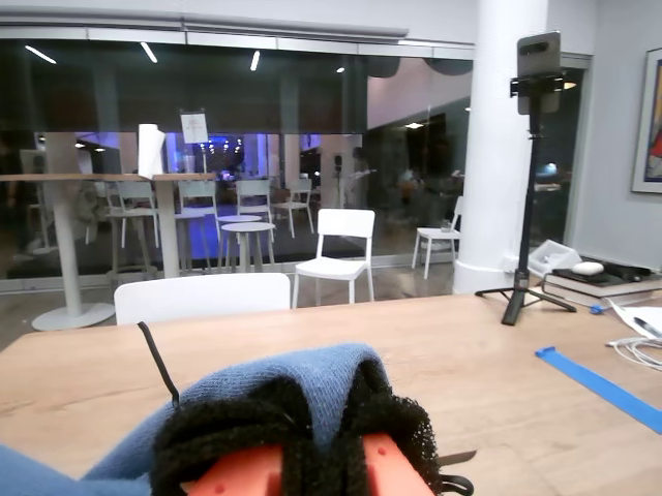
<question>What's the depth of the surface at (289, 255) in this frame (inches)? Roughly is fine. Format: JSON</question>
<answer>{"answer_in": 121}</answer>
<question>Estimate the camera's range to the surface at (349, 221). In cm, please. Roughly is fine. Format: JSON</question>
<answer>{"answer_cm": 207}</answer>
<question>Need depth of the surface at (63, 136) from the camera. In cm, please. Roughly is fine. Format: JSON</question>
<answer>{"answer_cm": 242}</answer>
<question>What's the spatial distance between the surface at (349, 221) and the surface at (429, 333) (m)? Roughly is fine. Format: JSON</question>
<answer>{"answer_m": 1.41}</answer>
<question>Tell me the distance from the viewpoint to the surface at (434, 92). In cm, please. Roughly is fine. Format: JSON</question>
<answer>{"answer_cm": 296}</answer>
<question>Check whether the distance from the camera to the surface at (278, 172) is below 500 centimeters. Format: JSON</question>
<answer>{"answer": true}</answer>
